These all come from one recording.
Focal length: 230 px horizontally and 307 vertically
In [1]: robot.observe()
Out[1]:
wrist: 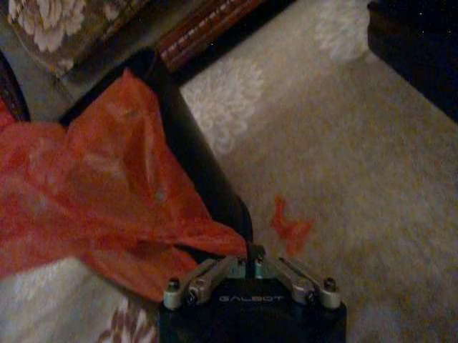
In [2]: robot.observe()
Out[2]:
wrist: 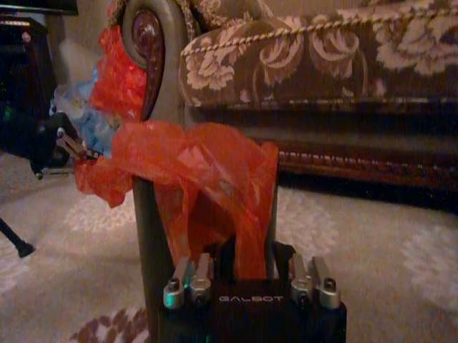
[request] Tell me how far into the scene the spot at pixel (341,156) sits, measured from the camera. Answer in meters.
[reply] 0.788 m
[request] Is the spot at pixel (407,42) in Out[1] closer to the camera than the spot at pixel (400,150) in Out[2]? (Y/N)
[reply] Y
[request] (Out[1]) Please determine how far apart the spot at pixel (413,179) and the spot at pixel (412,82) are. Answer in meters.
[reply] 0.155 m
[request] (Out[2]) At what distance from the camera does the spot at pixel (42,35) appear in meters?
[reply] 1.838 m
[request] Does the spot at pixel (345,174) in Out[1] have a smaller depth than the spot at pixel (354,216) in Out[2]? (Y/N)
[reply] Y
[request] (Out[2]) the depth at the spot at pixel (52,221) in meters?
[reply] 0.784 m
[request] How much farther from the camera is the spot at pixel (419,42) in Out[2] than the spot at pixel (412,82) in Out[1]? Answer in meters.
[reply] 0.199 m
